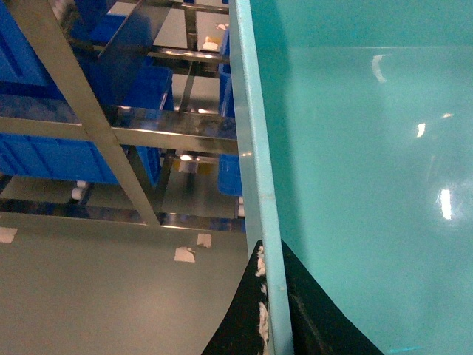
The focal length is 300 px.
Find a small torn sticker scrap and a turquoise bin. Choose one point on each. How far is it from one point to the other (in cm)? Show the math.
Small torn sticker scrap: at (185, 254), depth ≈ 94.7 cm
Turquoise bin: at (353, 89), depth ≈ 18.9 cm
Offset across the image ≈ 37.8 cm
Depth offset = 94.7 - 18.9 = 75.8 cm
Straight-line distance = √(offset across the image² + depth offset²) = √(37.8² + 75.8²) = 84.7 cm
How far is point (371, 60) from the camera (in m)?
0.194
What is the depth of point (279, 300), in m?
0.072
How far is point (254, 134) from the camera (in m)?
0.075
